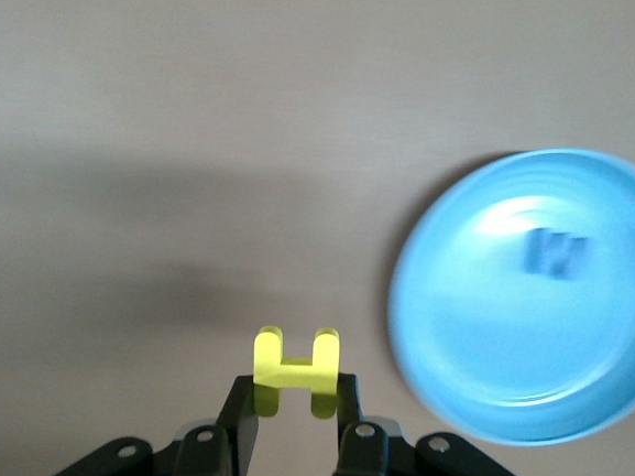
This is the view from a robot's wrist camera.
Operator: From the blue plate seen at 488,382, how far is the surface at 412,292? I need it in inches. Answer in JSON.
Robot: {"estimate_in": 3.5}
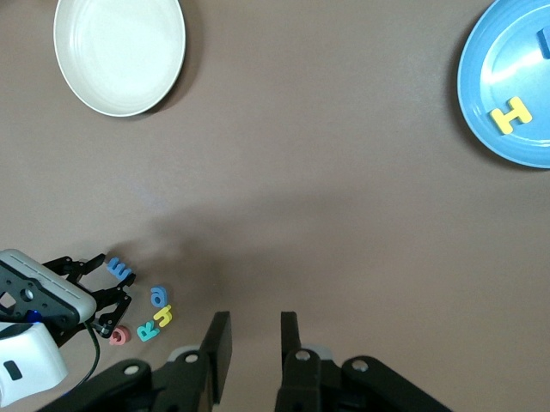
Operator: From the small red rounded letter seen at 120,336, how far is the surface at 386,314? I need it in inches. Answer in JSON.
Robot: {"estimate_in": 16.8}
